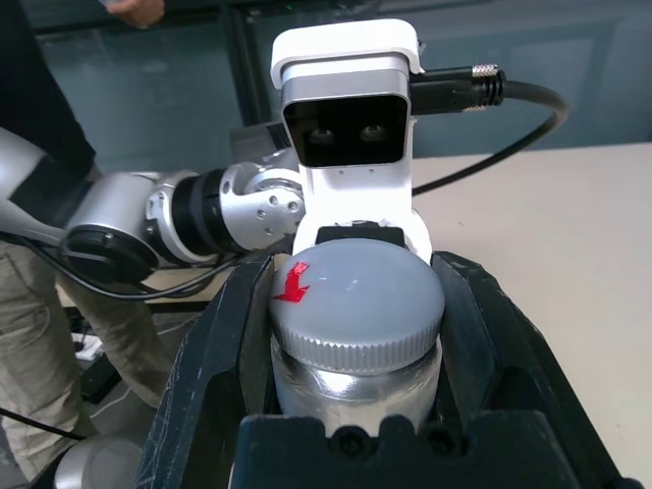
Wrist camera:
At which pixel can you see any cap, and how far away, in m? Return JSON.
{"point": [358, 295], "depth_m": 0.114}
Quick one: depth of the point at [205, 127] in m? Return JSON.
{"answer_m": 1.070}
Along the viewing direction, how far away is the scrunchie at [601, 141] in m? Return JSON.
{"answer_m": null}
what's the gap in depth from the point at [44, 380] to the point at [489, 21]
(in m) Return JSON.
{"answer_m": 0.327}
